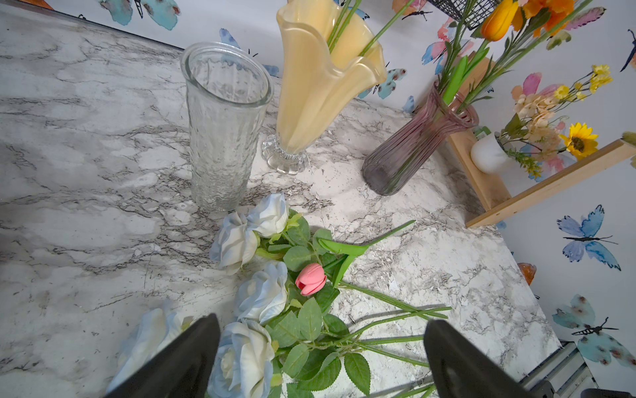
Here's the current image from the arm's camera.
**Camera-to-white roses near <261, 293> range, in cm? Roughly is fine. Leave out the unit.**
24

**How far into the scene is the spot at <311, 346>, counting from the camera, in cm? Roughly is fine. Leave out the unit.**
27

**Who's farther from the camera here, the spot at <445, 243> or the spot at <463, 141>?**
spot at <463, 141>

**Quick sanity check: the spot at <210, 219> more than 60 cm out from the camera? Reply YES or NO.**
NO

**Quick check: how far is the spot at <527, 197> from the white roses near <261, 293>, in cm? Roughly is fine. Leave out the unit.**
58

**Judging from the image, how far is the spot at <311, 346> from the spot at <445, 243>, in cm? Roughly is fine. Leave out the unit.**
40

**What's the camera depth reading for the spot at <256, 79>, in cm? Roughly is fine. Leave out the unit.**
23

